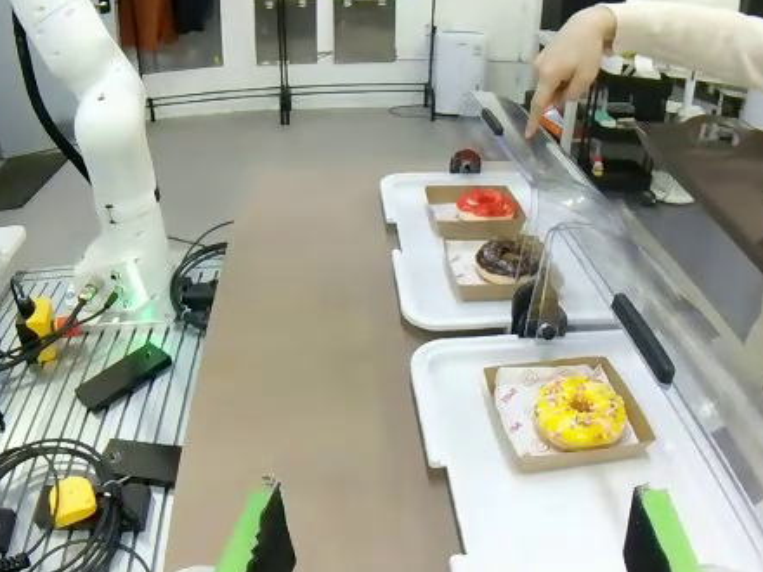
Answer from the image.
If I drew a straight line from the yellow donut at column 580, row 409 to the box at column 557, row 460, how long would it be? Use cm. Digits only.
7

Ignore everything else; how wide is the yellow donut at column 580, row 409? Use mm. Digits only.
88

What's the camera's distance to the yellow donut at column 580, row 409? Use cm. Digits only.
62

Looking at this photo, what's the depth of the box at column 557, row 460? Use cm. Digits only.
57

